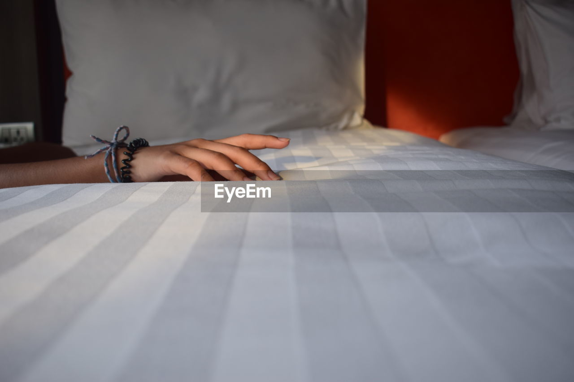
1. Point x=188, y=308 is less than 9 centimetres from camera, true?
No
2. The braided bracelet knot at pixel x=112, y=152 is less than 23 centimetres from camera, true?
No
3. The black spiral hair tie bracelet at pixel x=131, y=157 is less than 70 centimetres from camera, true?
Yes
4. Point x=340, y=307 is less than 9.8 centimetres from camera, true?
No
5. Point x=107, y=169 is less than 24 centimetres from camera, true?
No
